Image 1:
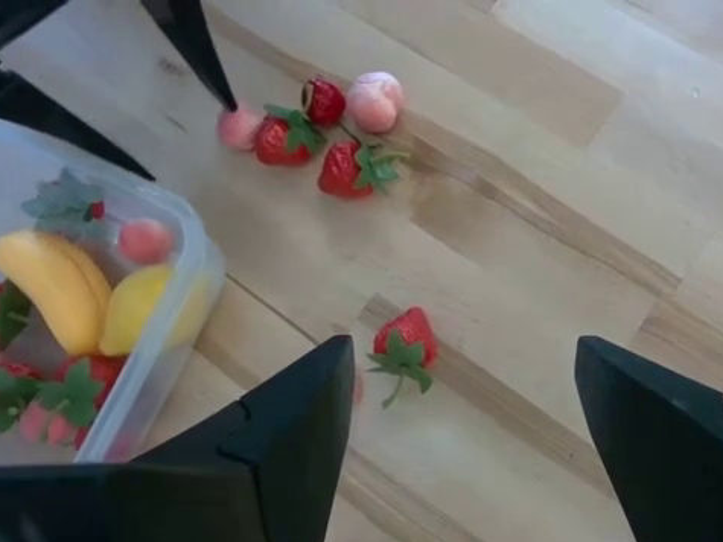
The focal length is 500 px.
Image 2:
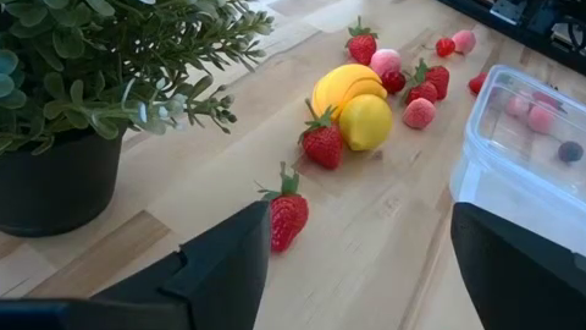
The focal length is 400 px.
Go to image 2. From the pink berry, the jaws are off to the left as seen in the photo.
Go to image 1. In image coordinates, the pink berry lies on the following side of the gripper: left.
